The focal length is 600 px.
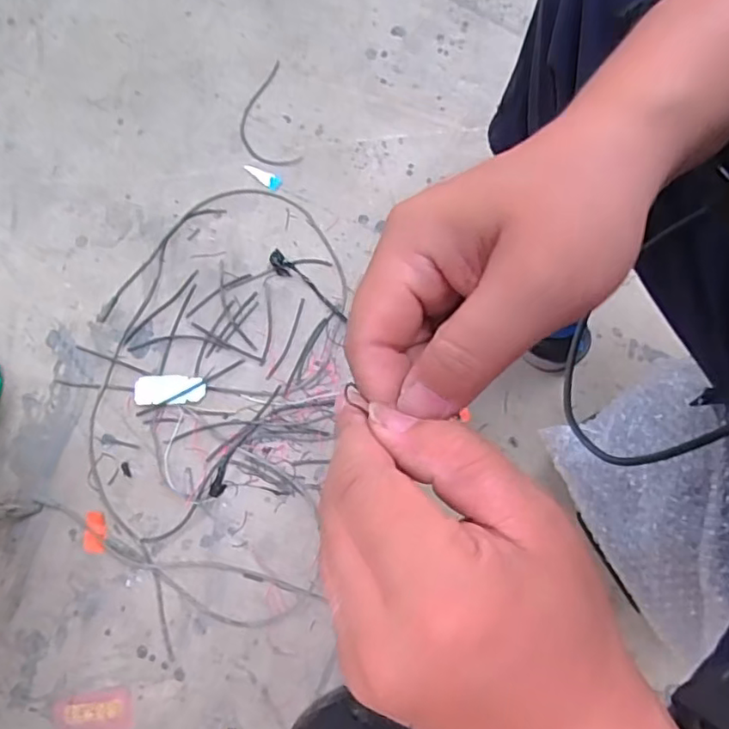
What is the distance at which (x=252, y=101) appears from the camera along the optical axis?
86.6cm

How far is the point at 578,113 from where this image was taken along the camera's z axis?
0.661 ft

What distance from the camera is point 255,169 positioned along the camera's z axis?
2.763ft

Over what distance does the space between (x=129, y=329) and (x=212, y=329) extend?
11.5 cm

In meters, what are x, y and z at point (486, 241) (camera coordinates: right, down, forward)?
(0.036, -0.037, 0.178)

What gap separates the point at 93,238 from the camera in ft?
2.730

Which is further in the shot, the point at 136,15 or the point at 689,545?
the point at 136,15

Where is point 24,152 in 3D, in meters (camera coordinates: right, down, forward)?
(-0.493, -0.307, 0.864)

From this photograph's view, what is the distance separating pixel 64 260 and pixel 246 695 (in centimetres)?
61.4

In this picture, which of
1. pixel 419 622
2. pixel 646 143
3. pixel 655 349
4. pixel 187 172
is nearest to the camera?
pixel 419 622

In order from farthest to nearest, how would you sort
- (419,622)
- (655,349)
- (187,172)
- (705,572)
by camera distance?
(187,172), (655,349), (705,572), (419,622)

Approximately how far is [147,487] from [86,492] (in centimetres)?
7.9

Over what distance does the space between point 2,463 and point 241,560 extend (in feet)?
1.102

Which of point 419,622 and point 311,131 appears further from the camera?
point 311,131

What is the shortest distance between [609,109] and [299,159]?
0.701 m

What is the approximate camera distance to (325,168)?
83.6 cm

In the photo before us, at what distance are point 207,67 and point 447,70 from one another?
0.354 meters

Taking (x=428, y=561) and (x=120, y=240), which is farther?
(x=120, y=240)

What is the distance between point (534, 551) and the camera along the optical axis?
16.4 cm

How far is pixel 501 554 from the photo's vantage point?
0.159 m

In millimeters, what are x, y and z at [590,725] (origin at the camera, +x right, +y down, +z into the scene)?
(62, 99, 163)

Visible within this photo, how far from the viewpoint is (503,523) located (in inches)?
6.71

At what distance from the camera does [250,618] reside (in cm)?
72.1
